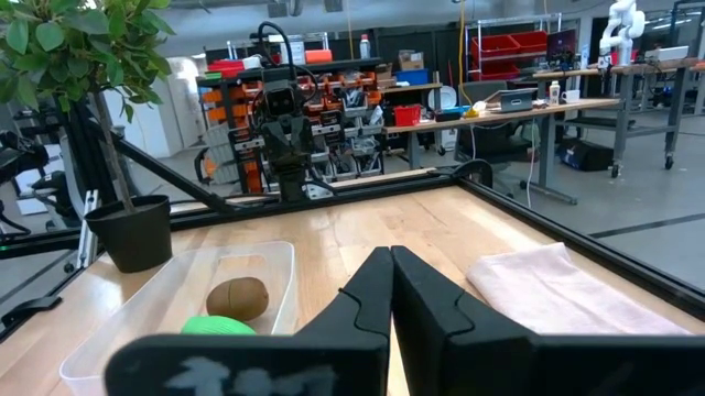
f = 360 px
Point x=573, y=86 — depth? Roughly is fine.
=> 342 cm, roughly.
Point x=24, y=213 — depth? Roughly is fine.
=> 345 cm, roughly.
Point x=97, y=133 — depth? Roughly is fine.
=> 62 cm, roughly.
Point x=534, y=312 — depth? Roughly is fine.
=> 35 cm, roughly.
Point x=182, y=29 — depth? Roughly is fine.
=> 432 cm, roughly.
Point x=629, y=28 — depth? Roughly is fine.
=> 276 cm, roughly.
